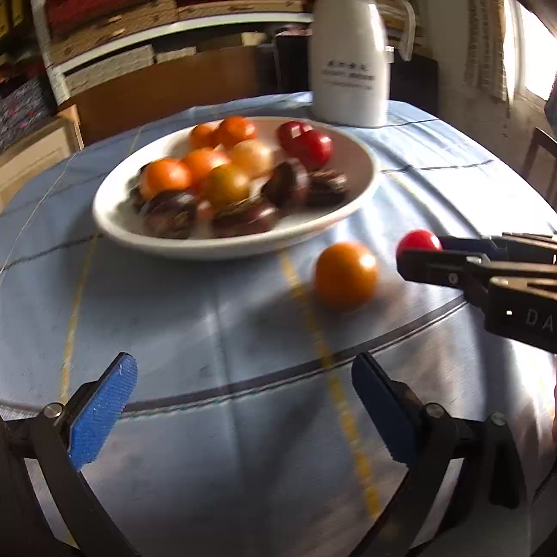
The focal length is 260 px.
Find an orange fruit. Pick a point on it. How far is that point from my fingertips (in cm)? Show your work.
Where the fingertips would meet: pixel (243, 350), depth: about 13.1 cm
Orange fruit: pixel (346, 273), depth: about 12.8 cm
Forward = object depth - fingertip depth = 12.8 - 13.1 = -0.3 cm
Right of the fingertips: about 5.3 cm
Down from the fingertips: about -3.9 cm
Total distance = sqrt(forward^2 + right^2 + down^2) = sqrt((-0.3)^2 + 5.3^2 + (-3.9)^2) = 6.6 cm
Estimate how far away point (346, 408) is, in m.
0.111
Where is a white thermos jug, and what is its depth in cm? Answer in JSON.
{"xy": [360, 68], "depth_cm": 27.2}
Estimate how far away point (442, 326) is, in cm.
12.8
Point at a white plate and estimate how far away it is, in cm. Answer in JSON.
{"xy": [286, 231], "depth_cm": 13.6}
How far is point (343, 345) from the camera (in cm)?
13.3
